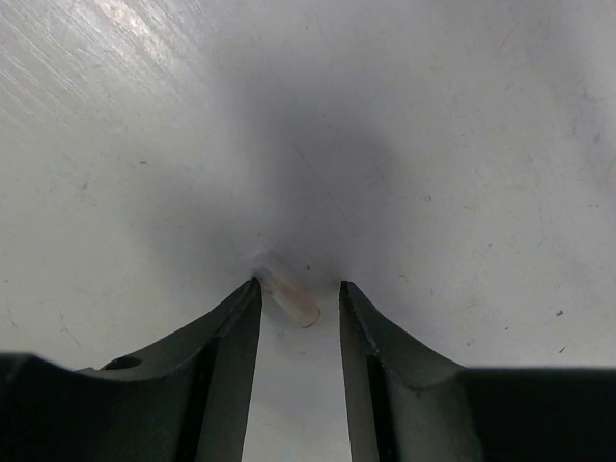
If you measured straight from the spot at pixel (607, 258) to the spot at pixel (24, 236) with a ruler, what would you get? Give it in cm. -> 21.1 cm
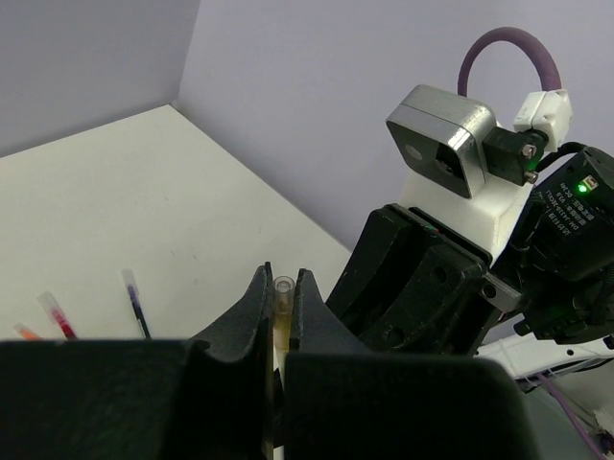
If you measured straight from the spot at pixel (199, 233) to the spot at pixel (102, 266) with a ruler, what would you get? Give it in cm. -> 17.0 cm
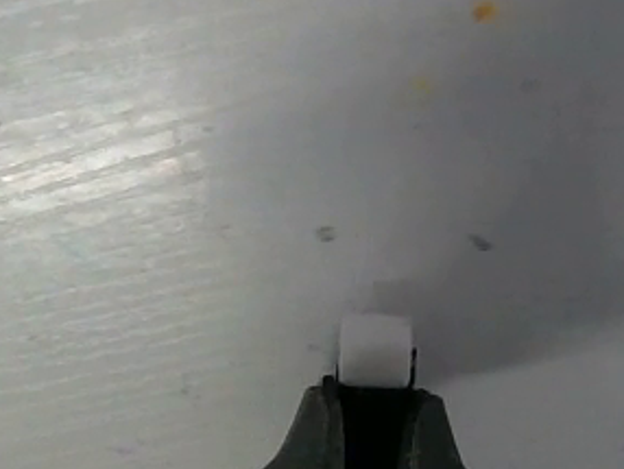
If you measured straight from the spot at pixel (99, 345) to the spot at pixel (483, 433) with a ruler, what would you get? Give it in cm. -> 7.4 cm
